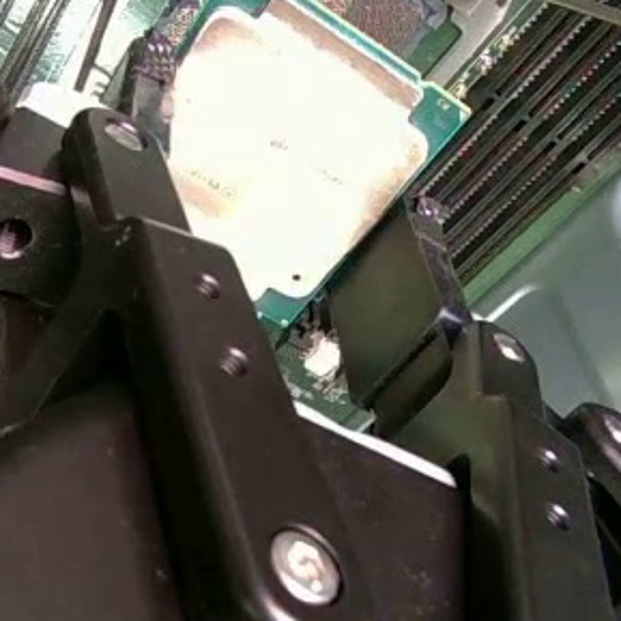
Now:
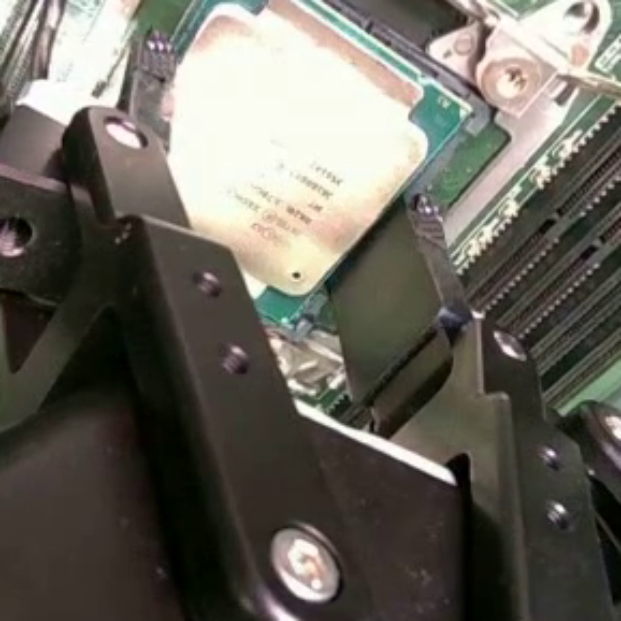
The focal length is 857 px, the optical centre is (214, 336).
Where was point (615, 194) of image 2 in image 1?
[540, 78]
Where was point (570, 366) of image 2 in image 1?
[503, 222]
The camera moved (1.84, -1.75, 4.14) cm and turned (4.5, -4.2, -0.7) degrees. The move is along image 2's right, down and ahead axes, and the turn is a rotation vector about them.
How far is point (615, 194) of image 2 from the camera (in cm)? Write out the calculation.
Match in image 1: (540, 78)
Lens distortion: small
Without the rotation = (540, 78) rotated by (-4.5, 4.2, 0.7) degrees = (609, 147)
Parallax in y = 147 - 194 = -47 px
Pixels from centre = 147 - 336 = -189 px
Depth = (focal length × move down - pixels from centre × move ahead) / parallax = (857 × (-1.75) - (-189) × 4.14) / (-47) = (-1499.75 - (-782.46)) / (-47) = -717.29 / (-47) = 15.3 cm
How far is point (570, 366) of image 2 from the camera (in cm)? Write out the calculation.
Match in image 1: (503, 222)
Lens distortion: small
Without the rotation = (503, 222) rotated by (-4.5, 4.2, 0.7) degrees = (573, 292)
Parallax in y = 292 - 366 = -74 px
Pixels from centre = 292 - 336 = -44 px
Depth = (focal length × move down - pixels from centre × move ahead) / parallax = (857 × (-1.75) - (-44) × 4.14) / (-74) = (-1499.75 - (-182.16)) / (-74) = -1317.59 / (-74) = 17.8 cm
